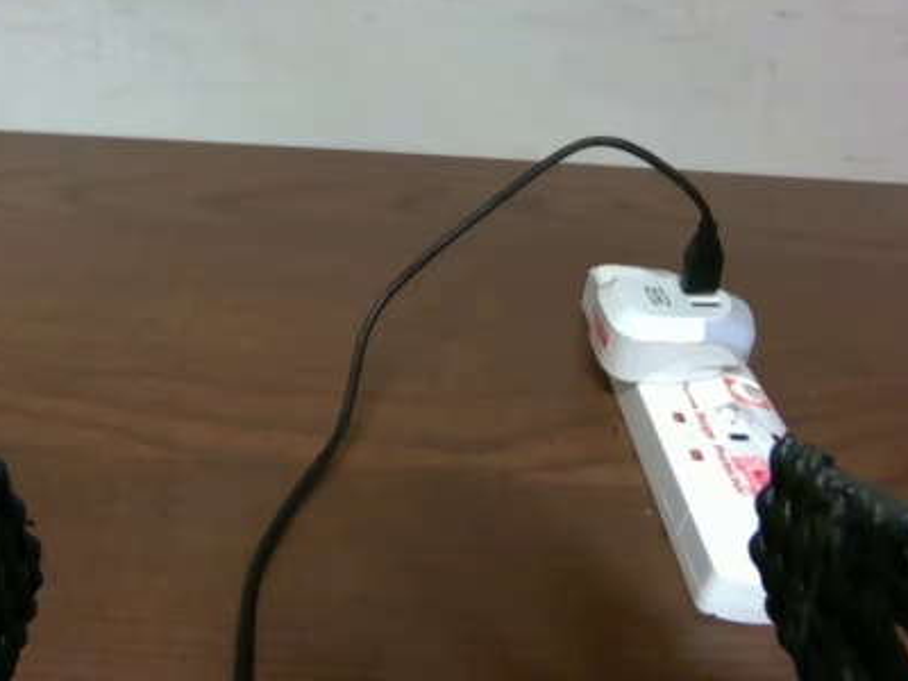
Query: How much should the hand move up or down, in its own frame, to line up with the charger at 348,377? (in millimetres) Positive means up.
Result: -129
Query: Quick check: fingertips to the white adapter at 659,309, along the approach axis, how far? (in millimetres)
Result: 229
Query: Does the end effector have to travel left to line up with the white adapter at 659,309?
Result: No
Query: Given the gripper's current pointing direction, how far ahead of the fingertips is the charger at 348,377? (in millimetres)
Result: 237
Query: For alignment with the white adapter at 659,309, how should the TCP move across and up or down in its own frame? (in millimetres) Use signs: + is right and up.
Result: (127, -86)
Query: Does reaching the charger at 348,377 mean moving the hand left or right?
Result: left
